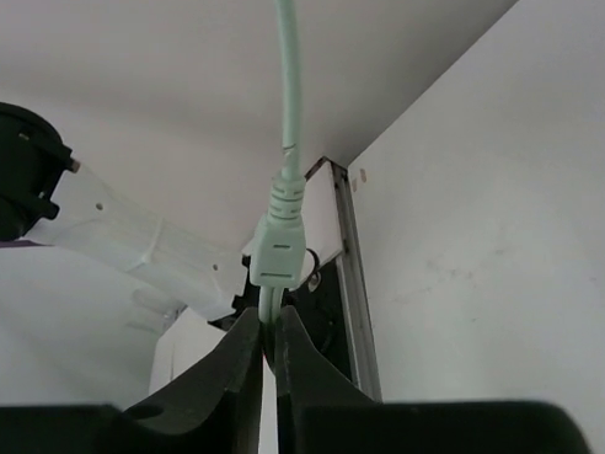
Query: What's the camera's distance to the surface at (341, 87) (centimetres)? Use a full sentence.
Result: The z-distance from the camera to the surface at (341, 87) is 71.0 cm.
Query: How far does the surface at (255, 183) lie from the point of view of this shot (centimetres)? Use a full sentence.
Result: From the look of it, the surface at (255, 183) is 81.3 cm from the camera.
Query: Going by depth from the camera, is the surface at (221, 252) the nearer one relative to the surface at (354, 47)? Reply YES or NO.
Result: YES
Query: what's the real distance the surface at (341, 87) to the surface at (255, 183)
Give it in centimetres. Use a full sentence.
Result: The distance from the surface at (341, 87) to the surface at (255, 183) is 21.2 cm.
Query: Work out how far the surface at (598, 165) is from the camera's viewpoint. Give it in centimetres. Use a full sentence.
Result: The distance between the lens and the surface at (598, 165) is 38.0 cm.
Query: In terms of distance to the camera, which is greater: the surface at (100, 43) or the surface at (15, 294)? Use a full sentence.
Result: When the surface at (100, 43) and the surface at (15, 294) are compared by camera distance, the farther is the surface at (15, 294).
Query: What's the 3D distance the surface at (598, 165) to the surface at (221, 252) (centimetres)? Use a full sentence.
Result: The distance separating the surface at (598, 165) and the surface at (221, 252) is roughly 32.5 cm.
